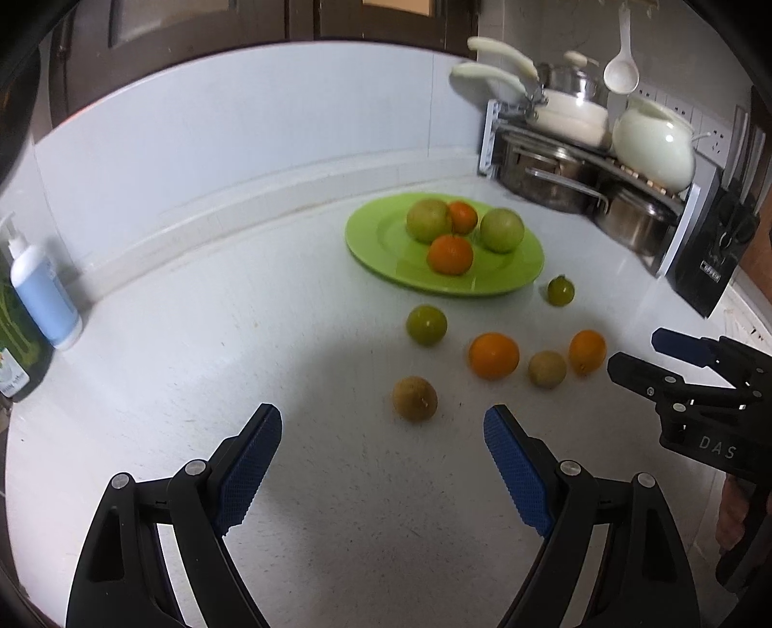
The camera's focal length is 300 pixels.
- Regarding the picture, is the green plate at pixel 379,240 down or up from the brown round fruit at pixel 414,397?
- up
- Is the width of the brown round fruit at pixel 414,397 over 5 centimetres?
- no
- Which way does the green plate at pixel 379,240 need to move relative to the camera to reach the brown round fruit at pixel 414,397, farther or closer?
- closer
